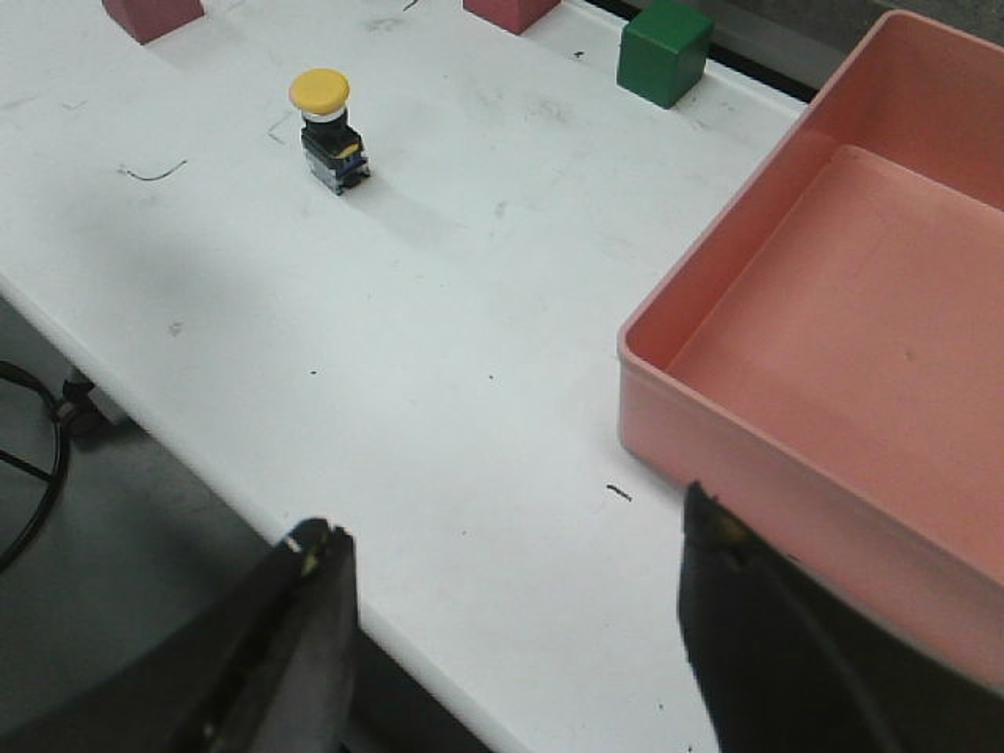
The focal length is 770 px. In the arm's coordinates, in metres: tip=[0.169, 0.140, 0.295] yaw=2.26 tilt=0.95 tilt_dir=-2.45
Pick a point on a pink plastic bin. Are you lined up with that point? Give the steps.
Pink plastic bin: at (813, 361)
Where the gripper would land, going straight down: below the image
Error right in the image: about 0.178 m
Error up in the image: about 0.213 m
Image right, in the arm's axes = (cos(yaw), sin(yaw)) = (cos(2.26), sin(2.26)) = (-0.636, 0.772)
Image up, in the arm's axes = (-sin(yaw), cos(yaw)) = (-0.772, -0.636)
Move = error right * image right + error up * image up = 0.178 * (-0.636, 0.772) + 0.213 * (-0.772, -0.636) = (-0.278, 0.002) m
New position = tip + move = (0.169, 0.140) + (-0.278, 0.002) = (-0.109, 0.142) m
Distance to move = sqrt((-0.278)^2 + 0.002^2) = 0.278 m
Lined up (within 0.02 m)? 0.278 >= 0.02, so no
